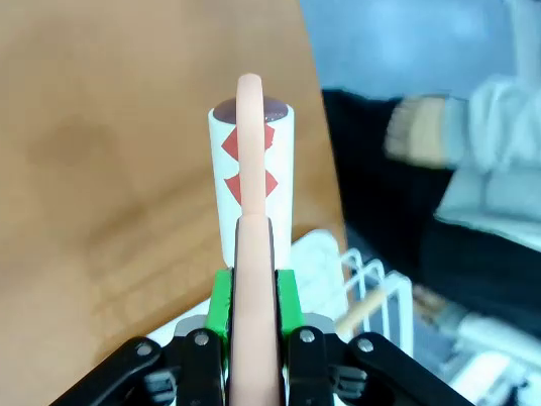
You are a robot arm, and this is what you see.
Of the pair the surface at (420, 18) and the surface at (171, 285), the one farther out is the surface at (420, 18).
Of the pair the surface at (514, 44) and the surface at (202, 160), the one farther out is the surface at (514, 44).
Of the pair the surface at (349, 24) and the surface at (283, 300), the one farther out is the surface at (349, 24).
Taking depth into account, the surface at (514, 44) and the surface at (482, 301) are 269.6 centimeters apart.
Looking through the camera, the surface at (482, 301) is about 51.3 centimeters away.
